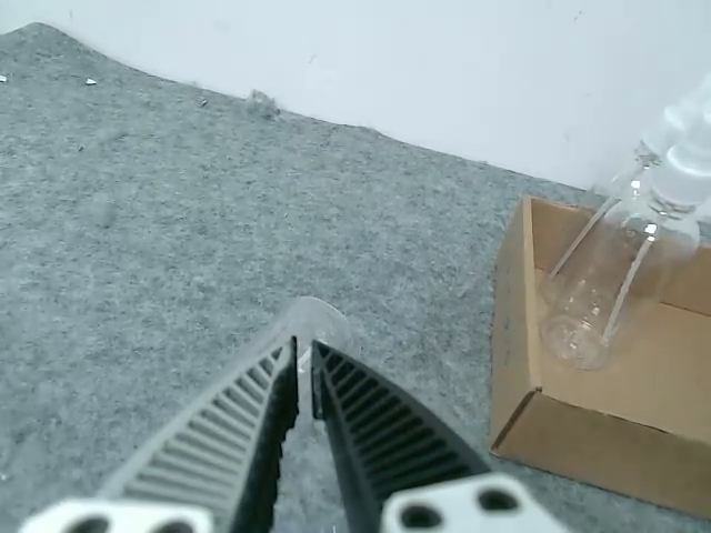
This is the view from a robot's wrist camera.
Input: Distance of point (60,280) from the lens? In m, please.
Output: 0.281m
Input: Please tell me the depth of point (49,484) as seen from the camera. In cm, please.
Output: 20.0cm
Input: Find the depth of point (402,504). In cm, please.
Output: 7.0cm
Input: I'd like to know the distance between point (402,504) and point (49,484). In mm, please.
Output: 190mm
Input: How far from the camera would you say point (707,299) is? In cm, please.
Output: 32.8cm
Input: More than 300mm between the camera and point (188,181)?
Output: yes
